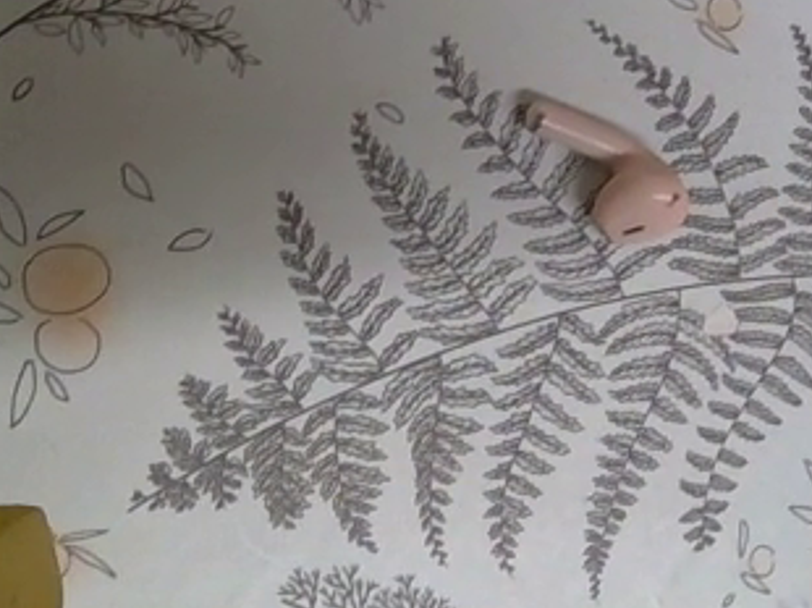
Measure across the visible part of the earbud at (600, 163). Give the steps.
Real span ≈ 3.3 cm
Edge pixels: (536, 99), (670, 233)
Span in pixels = √((670 − 536)² + (233 − 99)²) = 190 px
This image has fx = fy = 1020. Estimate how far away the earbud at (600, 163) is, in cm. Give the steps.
Distance from the camera = focal length × real span ÷ span in pixels = 1020 × 3.3 ÷ 190 = 17.7 cm
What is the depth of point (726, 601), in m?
0.19
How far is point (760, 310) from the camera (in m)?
0.19
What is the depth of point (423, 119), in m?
0.17
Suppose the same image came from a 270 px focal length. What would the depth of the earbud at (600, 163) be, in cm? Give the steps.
Distance from the camera = focal length × real span ÷ span in pixels = 270 × 3.3 ÷ 190 = 4.7 cm
